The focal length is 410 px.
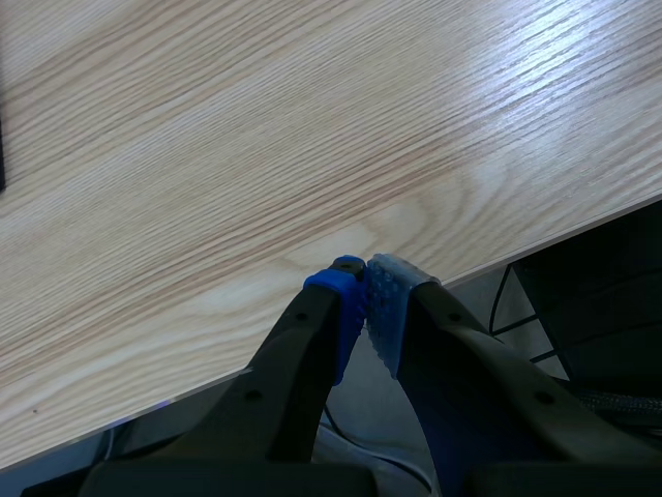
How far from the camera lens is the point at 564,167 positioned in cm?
13.5

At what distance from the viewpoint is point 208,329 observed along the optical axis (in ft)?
0.541

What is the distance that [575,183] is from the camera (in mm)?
133

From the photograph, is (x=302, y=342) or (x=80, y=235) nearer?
(x=302, y=342)

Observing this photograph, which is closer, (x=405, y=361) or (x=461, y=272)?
(x=405, y=361)

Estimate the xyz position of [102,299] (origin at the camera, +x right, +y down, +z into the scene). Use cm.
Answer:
(-10.5, 2.0, 18.4)

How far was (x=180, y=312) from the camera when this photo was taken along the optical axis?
0.558ft

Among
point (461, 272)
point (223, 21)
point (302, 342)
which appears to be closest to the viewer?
point (302, 342)

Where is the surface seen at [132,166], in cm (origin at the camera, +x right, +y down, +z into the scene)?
(-9.5, -4.3, 19.1)

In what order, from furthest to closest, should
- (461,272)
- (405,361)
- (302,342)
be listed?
(461,272) > (405,361) > (302,342)

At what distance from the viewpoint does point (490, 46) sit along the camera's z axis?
5.88 inches

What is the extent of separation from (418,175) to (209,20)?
0.131 metres

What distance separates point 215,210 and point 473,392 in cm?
13.4

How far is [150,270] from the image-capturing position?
0.585 feet

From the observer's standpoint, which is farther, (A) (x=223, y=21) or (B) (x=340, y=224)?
(A) (x=223, y=21)

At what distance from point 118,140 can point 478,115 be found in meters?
0.166

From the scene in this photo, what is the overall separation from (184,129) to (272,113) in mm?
44

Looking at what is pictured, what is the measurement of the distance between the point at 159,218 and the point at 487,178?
0.452 feet

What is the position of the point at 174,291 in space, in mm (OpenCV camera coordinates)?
(-68, 15, 173)

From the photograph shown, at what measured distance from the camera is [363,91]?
0.162 meters

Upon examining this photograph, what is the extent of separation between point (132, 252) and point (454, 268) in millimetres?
139

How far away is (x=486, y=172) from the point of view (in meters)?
0.142

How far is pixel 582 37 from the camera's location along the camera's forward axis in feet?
0.459
